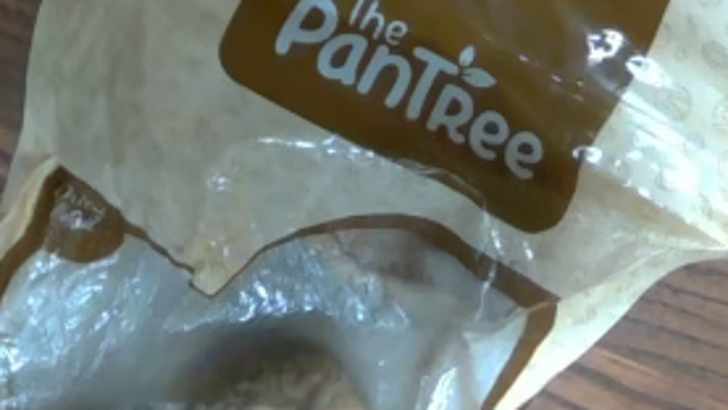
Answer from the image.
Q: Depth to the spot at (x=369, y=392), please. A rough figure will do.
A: Depth: 7 inches.
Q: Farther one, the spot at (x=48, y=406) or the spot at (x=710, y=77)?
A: The spot at (x=48, y=406), by depth.
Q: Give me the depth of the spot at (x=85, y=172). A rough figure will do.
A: It's 7 inches away.
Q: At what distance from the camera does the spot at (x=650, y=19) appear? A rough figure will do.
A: The camera is 6 inches from the spot at (x=650, y=19).
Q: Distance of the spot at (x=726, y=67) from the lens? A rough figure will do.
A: Depth: 6 inches.
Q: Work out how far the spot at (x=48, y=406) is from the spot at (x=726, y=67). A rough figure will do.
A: Estimated: 6 inches.
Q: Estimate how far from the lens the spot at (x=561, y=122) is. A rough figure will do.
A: I'd estimate 6 inches.
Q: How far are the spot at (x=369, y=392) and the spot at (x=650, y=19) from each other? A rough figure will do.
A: ~4 inches
